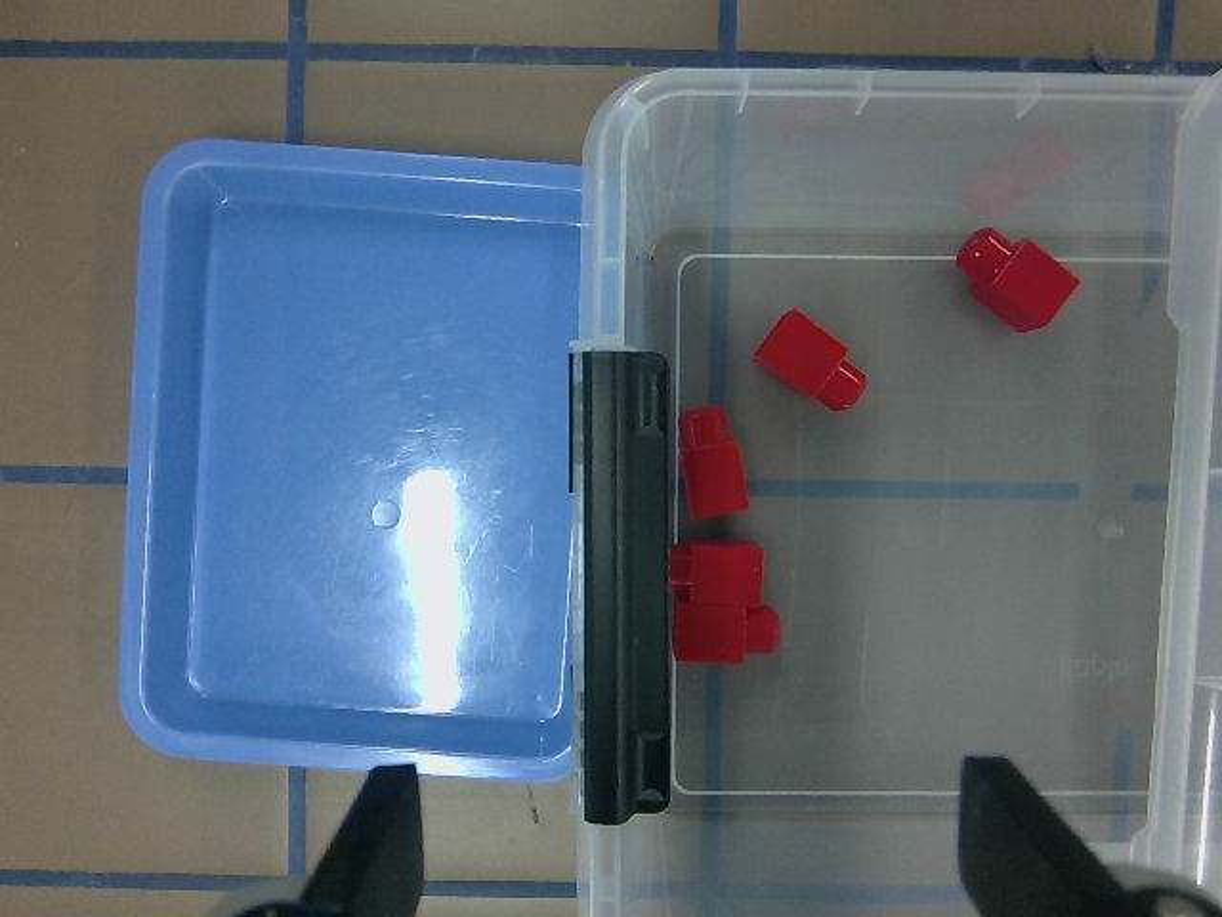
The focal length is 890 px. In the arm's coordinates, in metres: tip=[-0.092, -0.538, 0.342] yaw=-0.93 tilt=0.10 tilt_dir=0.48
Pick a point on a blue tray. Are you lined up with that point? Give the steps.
Blue tray: pixel (346, 577)
Spot straight below the gripper: (646, 610)
Gap right in the picture ≈ -0.164 m
Gap up in the picture ≈ -0.009 m, after correcting for the viewing angle (in raw pixels, the point is above the landing spot)
Picture right, in the arm's axes = (cos(yaw), sin(yaw)) = (cos(-0.93), sin(-0.93)) = (0.598, -0.802)
Picture up, in the arm's axes = (-sin(yaw), cos(yaw)) = (0.802, 0.598)
Move = gap right × picture right + gap up × picture up = -0.164 × (0.598, -0.802) + (-0.009) × (0.802, 0.598) = (-0.105, 0.126) m
Goal = tip + move = (-0.092, -0.538) + (-0.105, 0.126) = (-0.197, -0.412) m
Length of the move = √((-0.105)² + 0.126²) = 0.164 m
Lined up (within 0.02 m)? 0.164 ≥ 0.02, so no
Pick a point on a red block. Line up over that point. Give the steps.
Red block: pixel (1020, 281)
Spot straight below the gripper: (646, 610)
Gap right in the picture ≈ 0.205 m
Gap up in the picture ≈ 0.144 m
Picture right, in the arm's axes = (cos(yaw), sin(yaw)) = (cos(-0.93), sin(-0.93)) = (0.598, -0.802)
Picture up, in the arm's axes = (-sin(yaw), cos(yaw)) = (0.802, 0.598)
Move = gap right × picture right + gap up × picture up = 0.205 × (0.598, -0.802) + 0.144 × (0.802, 0.598) = (0.238, -0.078) m
Goal = tip + move = (-0.092, -0.538) + (0.238, -0.078) = (0.146, -0.616) m
Length of the move = √(0.238² + (-0.078)²) = 0.250 m
Already lined up (within 0.02 m)? 0.250 ≥ 0.02, so no
